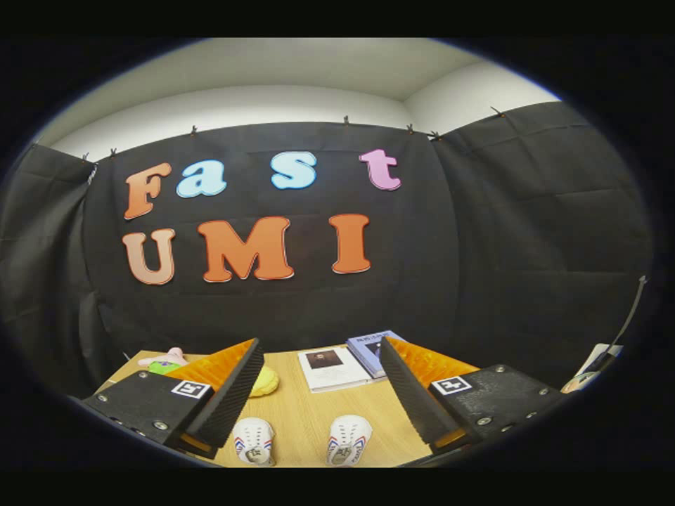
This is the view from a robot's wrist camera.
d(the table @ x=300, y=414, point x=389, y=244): 88.2 centimeters
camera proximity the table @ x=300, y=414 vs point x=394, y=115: the table @ x=300, y=414
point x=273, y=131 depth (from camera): 96.0 centimeters
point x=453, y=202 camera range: 121.1 centimeters
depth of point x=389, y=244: 107.3 centimeters
